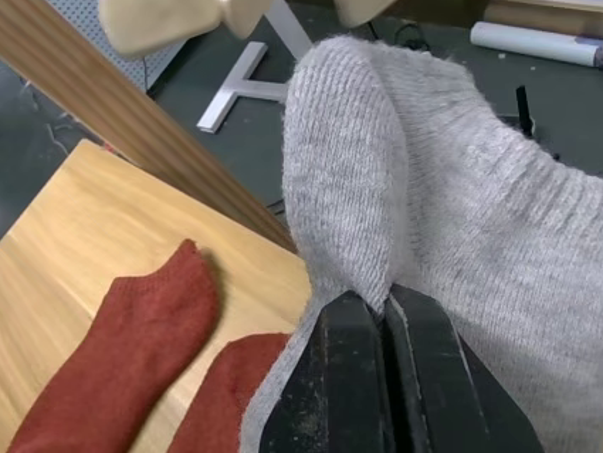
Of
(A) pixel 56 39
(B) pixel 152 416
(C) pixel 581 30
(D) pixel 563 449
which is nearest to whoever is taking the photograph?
(D) pixel 563 449

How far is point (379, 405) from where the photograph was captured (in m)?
0.065

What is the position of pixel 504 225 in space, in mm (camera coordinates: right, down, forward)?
(42, 0, 112)

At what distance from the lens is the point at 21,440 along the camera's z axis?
0.328 m

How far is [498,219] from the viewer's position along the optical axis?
0.368 ft

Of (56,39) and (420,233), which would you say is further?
(56,39)

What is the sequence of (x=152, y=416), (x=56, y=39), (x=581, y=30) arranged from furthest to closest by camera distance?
(x=581, y=30), (x=56, y=39), (x=152, y=416)

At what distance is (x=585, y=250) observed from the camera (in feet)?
0.353

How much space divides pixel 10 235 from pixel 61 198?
2.20 inches

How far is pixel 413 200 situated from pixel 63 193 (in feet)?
1.371

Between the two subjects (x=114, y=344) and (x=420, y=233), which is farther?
(x=114, y=344)

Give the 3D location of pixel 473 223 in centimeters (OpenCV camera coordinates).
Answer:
(3.5, 0.0, 11.3)

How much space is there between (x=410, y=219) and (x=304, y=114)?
30 mm

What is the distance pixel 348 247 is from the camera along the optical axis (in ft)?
0.329

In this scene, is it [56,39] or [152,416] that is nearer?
[152,416]

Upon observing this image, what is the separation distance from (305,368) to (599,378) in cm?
6.2

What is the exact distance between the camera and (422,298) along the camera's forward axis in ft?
0.291

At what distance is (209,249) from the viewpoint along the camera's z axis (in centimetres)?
34.8

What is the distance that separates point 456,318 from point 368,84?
0.049 metres

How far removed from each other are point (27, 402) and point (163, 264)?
129 mm

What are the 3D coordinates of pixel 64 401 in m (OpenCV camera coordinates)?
(-0.142, 0.105, 0.333)

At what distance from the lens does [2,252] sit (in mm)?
467

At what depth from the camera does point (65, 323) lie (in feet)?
1.253
